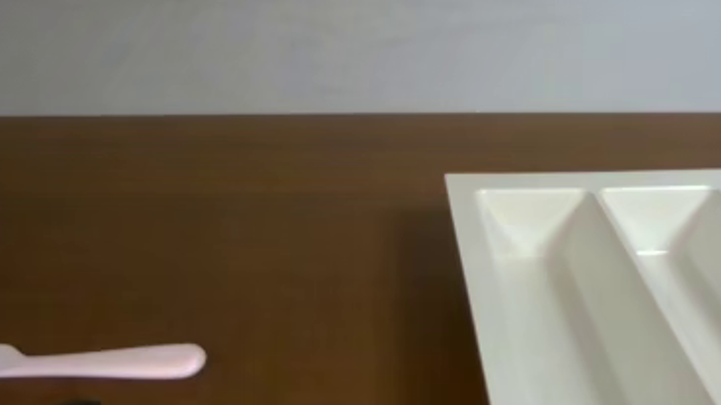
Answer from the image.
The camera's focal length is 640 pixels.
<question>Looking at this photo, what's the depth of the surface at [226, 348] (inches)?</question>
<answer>13.9 in.</answer>
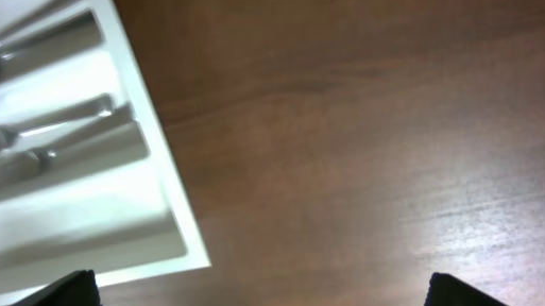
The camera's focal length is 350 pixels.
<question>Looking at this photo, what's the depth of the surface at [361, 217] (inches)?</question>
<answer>14.0 in.</answer>
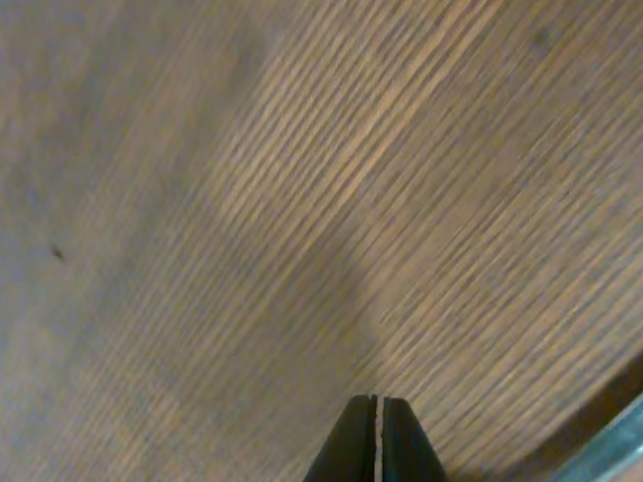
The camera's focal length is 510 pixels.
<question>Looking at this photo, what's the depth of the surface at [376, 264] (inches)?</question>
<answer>5.2 in.</answer>
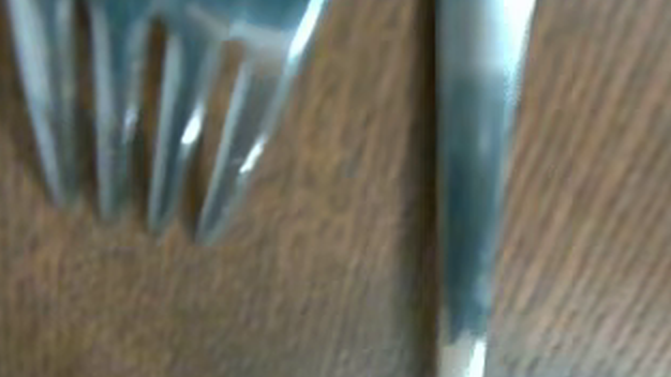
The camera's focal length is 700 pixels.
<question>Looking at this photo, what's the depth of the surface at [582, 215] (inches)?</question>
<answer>3.5 in.</answer>
